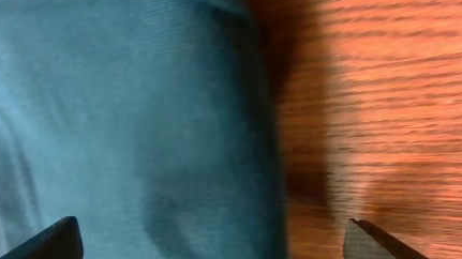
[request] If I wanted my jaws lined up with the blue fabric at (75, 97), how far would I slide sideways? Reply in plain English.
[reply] Just about 50 millimetres to the left.
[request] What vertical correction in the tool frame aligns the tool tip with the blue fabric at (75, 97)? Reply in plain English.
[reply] Jog 25 millimetres up.
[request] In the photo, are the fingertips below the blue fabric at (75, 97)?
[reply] Yes.
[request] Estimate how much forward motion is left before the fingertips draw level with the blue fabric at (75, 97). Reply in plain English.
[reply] Approx. 37 millimetres.
